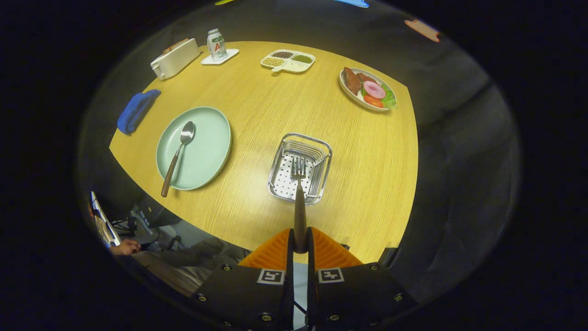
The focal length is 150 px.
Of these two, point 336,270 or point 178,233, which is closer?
point 336,270

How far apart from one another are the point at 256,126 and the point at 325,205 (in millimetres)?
240

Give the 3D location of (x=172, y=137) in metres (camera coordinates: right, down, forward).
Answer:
(-0.311, -0.097, 0.268)

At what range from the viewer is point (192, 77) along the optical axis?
1.080 feet

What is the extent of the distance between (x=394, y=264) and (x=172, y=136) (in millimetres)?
693

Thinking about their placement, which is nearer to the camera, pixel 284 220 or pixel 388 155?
pixel 284 220

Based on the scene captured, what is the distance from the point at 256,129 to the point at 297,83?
7.94 inches

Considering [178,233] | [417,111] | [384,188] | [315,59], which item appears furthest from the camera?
[178,233]

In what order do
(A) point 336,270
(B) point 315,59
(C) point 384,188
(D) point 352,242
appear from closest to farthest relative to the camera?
(A) point 336,270 < (D) point 352,242 < (C) point 384,188 < (B) point 315,59

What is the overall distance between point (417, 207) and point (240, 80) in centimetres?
70.8

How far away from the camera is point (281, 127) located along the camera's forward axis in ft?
1.035

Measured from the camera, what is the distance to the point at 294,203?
0.281 metres

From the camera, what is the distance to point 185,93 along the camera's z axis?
0.313 m

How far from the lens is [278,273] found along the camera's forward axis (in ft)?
0.215

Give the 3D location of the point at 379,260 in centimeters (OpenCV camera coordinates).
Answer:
(19.9, 24.8, 26.4)

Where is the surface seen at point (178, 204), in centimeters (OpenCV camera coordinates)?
(-26.7, 8.4, 25.1)

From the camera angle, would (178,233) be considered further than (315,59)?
Yes

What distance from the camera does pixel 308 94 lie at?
1.133 feet

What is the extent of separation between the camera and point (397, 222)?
0.290 meters

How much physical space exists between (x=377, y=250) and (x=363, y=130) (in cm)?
33.6

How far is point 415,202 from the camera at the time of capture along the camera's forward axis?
358mm

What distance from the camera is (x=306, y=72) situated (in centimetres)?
36.7

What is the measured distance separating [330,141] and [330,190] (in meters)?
0.121
